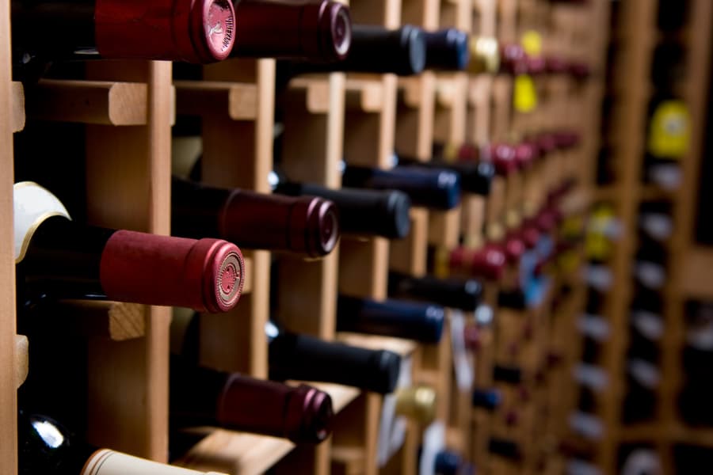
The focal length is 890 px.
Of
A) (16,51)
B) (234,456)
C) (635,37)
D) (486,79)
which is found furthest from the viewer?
(635,37)

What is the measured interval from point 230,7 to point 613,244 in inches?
69.6

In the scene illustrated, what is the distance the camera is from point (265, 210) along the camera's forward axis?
18.9 inches

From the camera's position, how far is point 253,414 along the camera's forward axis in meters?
0.50

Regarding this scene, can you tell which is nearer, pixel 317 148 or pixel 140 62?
pixel 140 62

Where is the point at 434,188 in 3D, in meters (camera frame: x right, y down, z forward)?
(0.06, -0.04, 0.71)

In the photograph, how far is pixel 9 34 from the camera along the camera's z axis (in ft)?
1.11

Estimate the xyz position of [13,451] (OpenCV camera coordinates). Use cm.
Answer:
(-14, 9, 36)

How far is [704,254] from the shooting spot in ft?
6.90

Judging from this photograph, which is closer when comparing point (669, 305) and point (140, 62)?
point (140, 62)

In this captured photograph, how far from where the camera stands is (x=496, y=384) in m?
1.30

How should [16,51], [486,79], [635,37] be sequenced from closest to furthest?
1. [16,51]
2. [486,79]
3. [635,37]

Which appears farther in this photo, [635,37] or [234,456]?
[635,37]

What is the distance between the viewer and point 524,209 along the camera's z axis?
1.35 meters

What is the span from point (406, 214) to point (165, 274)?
0.28 meters

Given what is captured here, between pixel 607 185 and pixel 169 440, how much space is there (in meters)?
1.66

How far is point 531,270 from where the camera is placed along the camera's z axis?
4.28ft

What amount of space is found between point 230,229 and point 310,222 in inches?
1.9

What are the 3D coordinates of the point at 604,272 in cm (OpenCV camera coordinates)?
(56, 8, 204)

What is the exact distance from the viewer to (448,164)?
2.78 feet

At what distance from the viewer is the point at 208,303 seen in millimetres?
362

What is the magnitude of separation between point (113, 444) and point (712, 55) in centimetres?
199

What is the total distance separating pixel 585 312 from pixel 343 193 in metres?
1.69
